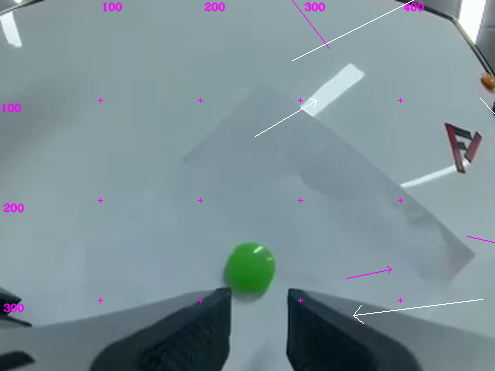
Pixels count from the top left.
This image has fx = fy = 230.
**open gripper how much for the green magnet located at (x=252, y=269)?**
~0.030 meters.

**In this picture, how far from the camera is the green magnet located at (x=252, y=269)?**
~0.137 meters.

